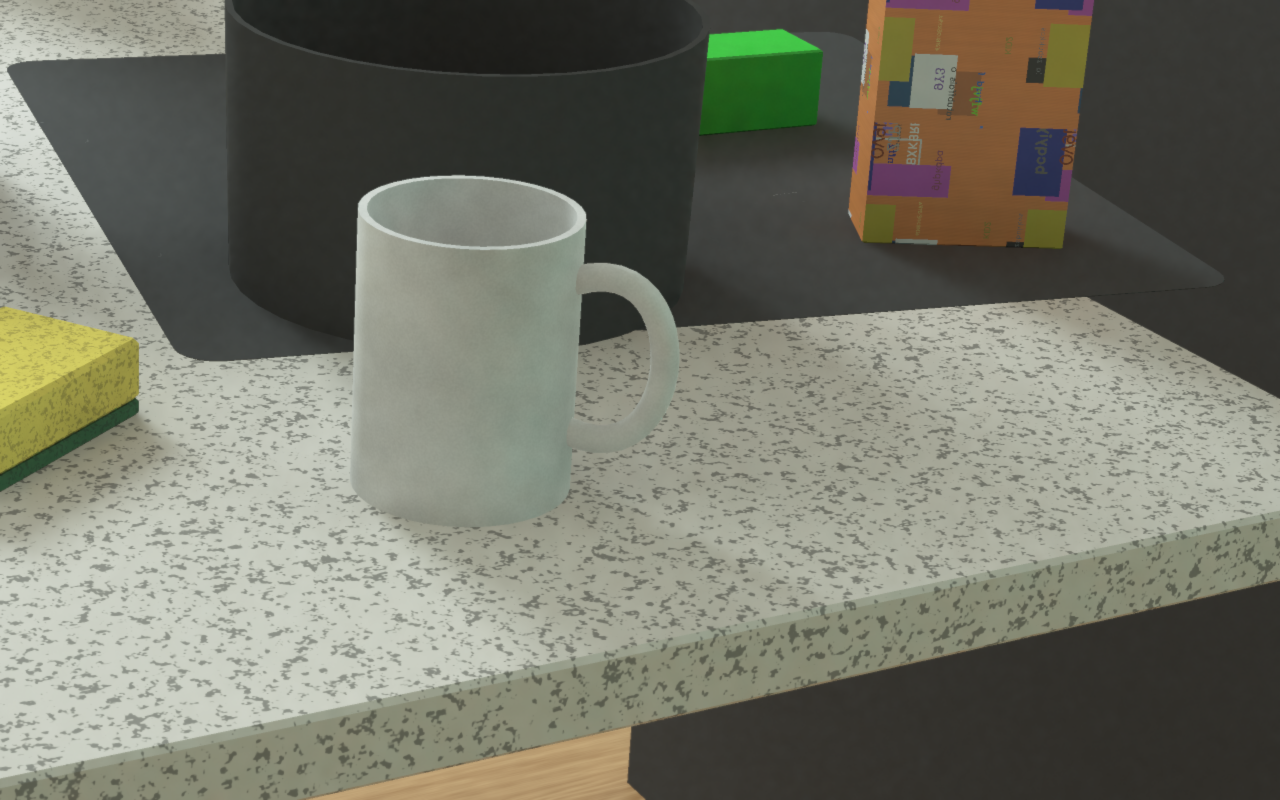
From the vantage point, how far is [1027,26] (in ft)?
4.176

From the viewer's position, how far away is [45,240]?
1.239 metres

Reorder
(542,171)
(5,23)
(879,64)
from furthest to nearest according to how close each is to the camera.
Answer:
1. (5,23)
2. (879,64)
3. (542,171)

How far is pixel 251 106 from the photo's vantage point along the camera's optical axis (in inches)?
45.39

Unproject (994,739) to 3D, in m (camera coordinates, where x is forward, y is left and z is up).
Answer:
(1.934, -0.237, -0.227)

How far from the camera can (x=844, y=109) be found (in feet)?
4.927

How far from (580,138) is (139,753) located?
37.0 cm

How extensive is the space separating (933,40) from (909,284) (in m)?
0.109

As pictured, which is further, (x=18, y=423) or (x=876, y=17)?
(x=876, y=17)

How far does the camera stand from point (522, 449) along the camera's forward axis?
3.264ft

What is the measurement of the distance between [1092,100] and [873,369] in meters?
0.639

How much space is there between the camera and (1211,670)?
68.11 inches

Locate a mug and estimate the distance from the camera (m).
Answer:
[482, 350], 0.974 m

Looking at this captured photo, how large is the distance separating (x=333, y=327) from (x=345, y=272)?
0.025m

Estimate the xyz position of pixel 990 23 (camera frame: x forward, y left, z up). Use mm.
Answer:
(1271, -154, 166)

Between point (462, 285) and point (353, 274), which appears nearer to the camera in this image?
point (462, 285)

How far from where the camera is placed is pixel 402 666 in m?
0.901

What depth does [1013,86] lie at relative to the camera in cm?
128.3
